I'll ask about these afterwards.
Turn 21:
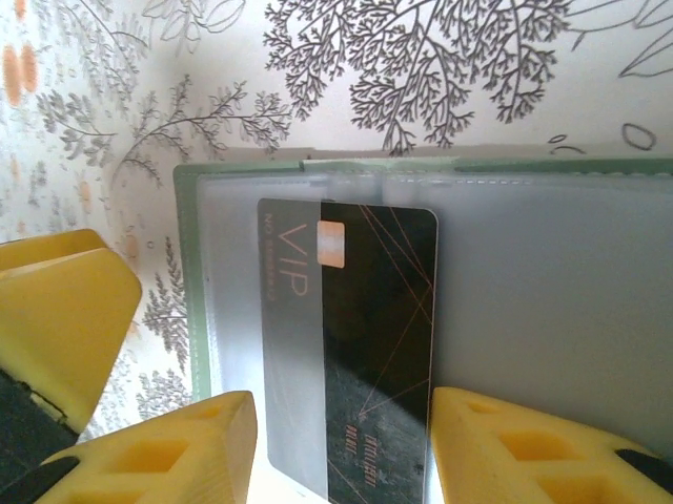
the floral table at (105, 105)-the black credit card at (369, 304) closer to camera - The black credit card
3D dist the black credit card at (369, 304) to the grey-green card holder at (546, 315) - 3.8 centimeters
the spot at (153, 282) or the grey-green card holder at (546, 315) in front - The grey-green card holder at (546, 315)
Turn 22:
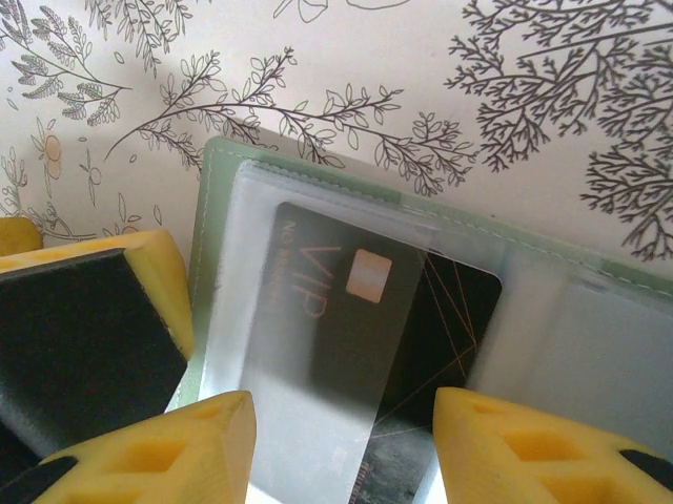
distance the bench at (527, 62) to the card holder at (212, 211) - 9.3 centimeters
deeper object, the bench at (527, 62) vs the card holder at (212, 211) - The card holder
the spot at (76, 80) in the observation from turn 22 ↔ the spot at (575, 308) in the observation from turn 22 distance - 17.8 centimeters
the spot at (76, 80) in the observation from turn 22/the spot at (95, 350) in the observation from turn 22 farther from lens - The spot at (76, 80) in the observation from turn 22
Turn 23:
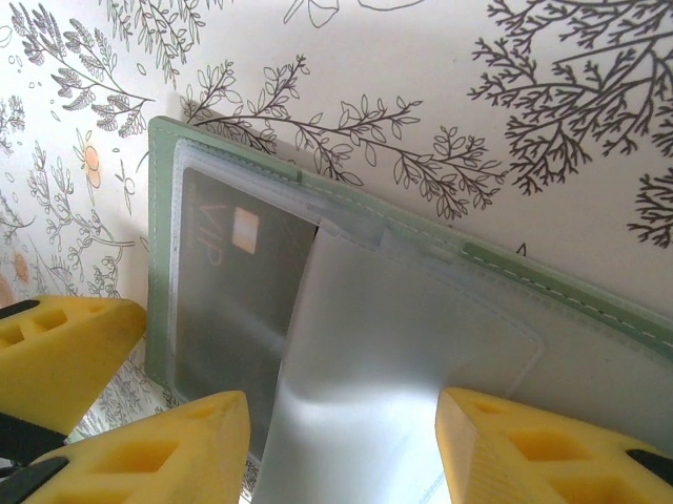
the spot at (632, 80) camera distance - 6.4 centimeters
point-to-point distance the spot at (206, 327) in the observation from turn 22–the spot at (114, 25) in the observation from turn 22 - 10.7 centimeters
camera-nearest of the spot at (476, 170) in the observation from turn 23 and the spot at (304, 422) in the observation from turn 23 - The spot at (476, 170) in the observation from turn 23
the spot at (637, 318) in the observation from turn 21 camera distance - 7.0 centimeters
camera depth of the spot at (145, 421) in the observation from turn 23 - 7.4 centimeters
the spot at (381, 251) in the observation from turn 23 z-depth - 8.8 centimeters
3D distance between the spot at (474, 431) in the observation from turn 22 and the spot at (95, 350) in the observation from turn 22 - 7.8 centimeters
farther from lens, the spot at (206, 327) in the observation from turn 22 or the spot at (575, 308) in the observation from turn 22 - The spot at (206, 327) in the observation from turn 22
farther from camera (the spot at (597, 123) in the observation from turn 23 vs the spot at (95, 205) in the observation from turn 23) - The spot at (95, 205) in the observation from turn 23
